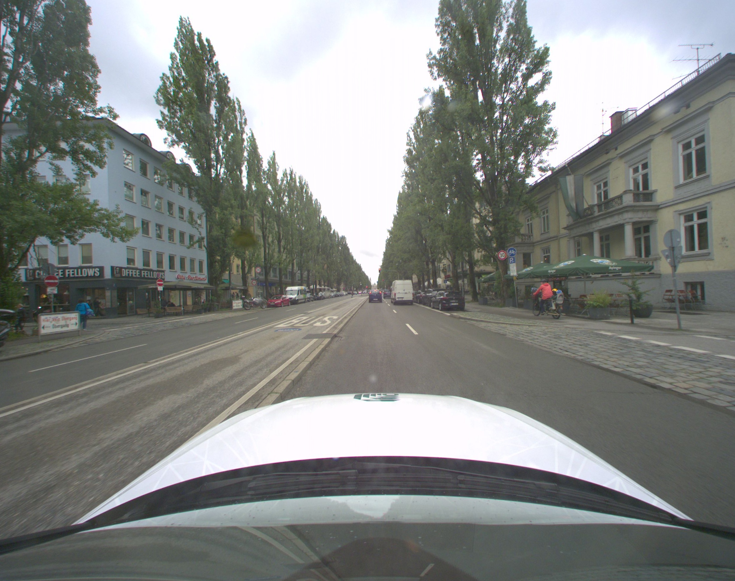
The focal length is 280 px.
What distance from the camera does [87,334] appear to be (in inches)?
488

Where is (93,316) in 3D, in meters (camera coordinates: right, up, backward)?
(-15.20, -1.50, -14.96)

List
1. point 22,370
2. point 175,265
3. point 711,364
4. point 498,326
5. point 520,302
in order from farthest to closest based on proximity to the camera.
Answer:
point 175,265
point 520,302
point 498,326
point 22,370
point 711,364

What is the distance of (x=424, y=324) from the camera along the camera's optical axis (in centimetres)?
1175

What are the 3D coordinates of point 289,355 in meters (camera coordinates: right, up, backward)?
(-1.86, -1.46, -6.14)

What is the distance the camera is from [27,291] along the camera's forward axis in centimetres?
1273

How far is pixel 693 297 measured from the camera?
46.6 ft

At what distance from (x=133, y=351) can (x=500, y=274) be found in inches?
834

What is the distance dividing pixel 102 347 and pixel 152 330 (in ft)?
16.4

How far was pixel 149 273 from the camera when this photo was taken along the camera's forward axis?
27088 mm

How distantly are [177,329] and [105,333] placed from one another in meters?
2.76

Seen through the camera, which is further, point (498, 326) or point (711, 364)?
point (498, 326)

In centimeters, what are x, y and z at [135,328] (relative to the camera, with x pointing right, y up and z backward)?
(-1241, -207, -1441)

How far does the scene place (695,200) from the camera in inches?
540

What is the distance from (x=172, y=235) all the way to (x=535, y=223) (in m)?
38.9

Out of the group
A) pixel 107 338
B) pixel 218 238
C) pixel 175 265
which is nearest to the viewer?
pixel 107 338

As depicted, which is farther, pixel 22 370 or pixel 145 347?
pixel 145 347

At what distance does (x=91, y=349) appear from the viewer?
29.6ft

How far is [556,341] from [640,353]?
6.06 ft

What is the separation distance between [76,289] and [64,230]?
12.6 m

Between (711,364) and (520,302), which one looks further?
(520,302)

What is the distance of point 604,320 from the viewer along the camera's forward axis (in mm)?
10893

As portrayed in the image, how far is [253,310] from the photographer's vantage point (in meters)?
26.5
